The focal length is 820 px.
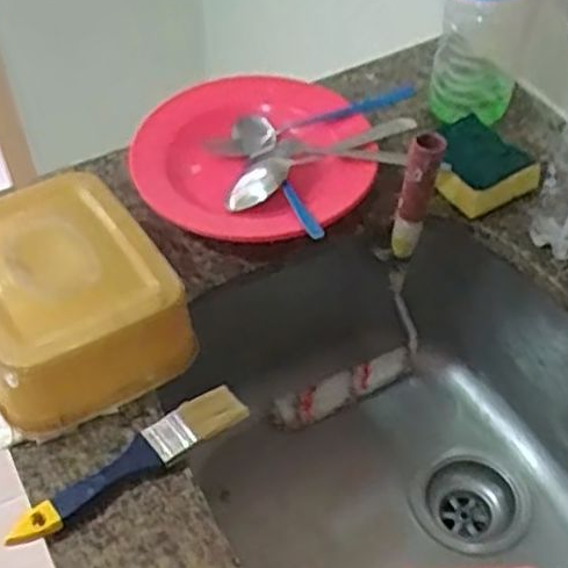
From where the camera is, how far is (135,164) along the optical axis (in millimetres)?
764

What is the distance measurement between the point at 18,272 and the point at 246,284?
196mm

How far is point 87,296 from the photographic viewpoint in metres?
0.585

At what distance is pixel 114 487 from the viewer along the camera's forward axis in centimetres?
55.1

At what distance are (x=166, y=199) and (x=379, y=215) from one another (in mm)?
197

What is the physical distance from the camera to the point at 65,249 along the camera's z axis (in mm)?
605

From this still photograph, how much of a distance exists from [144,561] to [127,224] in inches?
9.86

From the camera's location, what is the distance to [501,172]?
0.745 m

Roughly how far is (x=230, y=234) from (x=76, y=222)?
0.142 meters

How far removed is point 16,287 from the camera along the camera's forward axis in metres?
0.599

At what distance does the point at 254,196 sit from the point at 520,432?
38.2 centimetres

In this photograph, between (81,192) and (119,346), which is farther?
(81,192)

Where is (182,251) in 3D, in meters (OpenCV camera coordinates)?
(-0.088, -0.028, 0.714)

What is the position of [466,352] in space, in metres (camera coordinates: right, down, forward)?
(0.193, 0.073, 0.879)

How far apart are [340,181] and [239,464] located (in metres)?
0.293

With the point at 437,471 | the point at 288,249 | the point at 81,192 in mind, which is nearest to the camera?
the point at 81,192

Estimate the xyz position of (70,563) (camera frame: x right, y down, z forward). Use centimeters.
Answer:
(-14.1, 18.4, 52.3)

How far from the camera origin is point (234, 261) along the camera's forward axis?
2.318ft

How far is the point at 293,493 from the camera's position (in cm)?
81.1

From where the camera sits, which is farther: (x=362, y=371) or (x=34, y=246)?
(x=362, y=371)

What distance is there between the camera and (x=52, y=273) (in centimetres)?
59.8

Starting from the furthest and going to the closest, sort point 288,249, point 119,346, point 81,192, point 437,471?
point 437,471 > point 288,249 > point 81,192 > point 119,346

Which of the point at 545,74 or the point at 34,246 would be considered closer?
the point at 34,246
